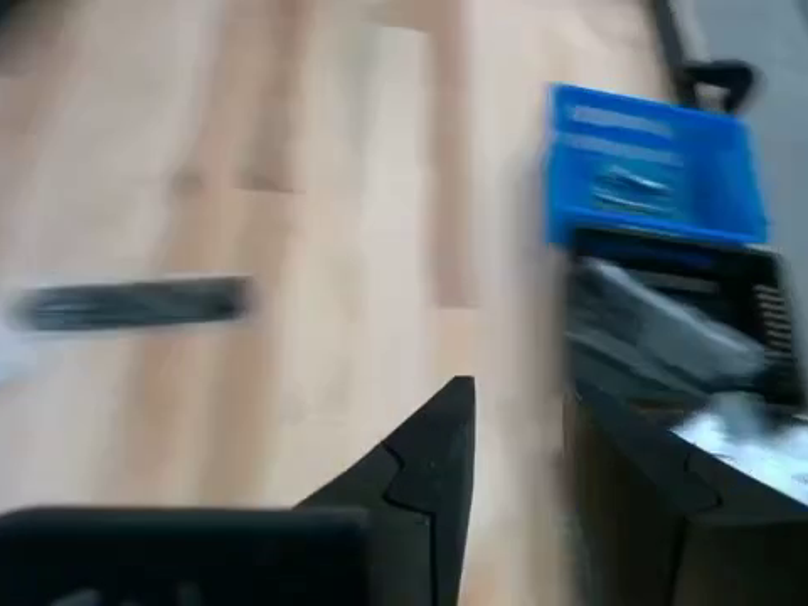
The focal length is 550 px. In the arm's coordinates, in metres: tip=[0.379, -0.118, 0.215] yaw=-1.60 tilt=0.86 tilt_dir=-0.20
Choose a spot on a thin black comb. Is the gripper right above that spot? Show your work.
Thin black comb: at (133, 303)
Where the gripper would land: (408, 521)
Offset right in the image ≈ -0.173 m
Offset up in the image ≈ 0.119 m
Image right, in the arm's axes = (cos(yaw), sin(yaw)) = (cos(-1.60), sin(-1.60)) = (-0.029, -1.000)
Image up, in the arm's axes = (-sin(yaw), cos(yaw)) = (1.000, -0.029)
Move = offset right × image right + offset up × image up = -0.173 × (-0.029, -1.000) + 0.119 × (1.000, -0.029) = (0.124, 0.170) m
Target = tip + move = (0.379, -0.118) + (0.124, 0.170) = (0.503, 0.052) m
Length of the move = √(0.124² + 0.170²) = 0.210 m
Lined up (within 0.02 m)? 0.210 ≥ 0.02, so no
